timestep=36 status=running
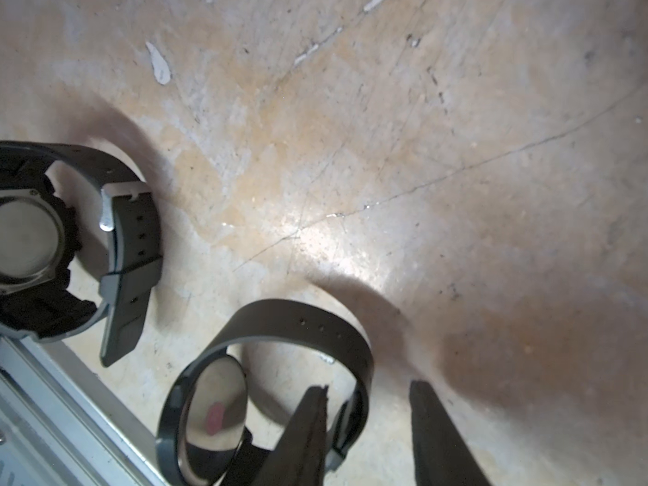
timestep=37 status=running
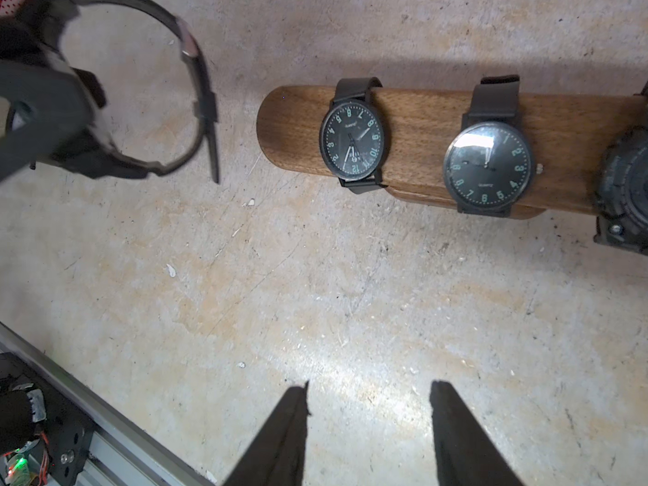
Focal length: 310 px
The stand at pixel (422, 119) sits 0.156 m from the camera.
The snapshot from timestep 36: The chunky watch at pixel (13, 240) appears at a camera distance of 0.141 m.
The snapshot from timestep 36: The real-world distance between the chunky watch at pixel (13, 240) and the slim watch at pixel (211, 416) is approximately 0.104 m.
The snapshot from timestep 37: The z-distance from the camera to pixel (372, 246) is 0.254 m.
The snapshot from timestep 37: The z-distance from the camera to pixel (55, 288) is 0.447 m.
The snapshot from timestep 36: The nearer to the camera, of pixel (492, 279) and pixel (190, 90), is pixel (492, 279).
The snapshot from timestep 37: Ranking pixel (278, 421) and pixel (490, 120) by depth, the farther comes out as pixel (490, 120).
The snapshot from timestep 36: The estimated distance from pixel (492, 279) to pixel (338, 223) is 0.054 m.
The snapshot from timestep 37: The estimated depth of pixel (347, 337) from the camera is 0.259 m.
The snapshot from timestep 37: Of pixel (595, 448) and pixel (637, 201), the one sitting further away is pixel (595, 448).
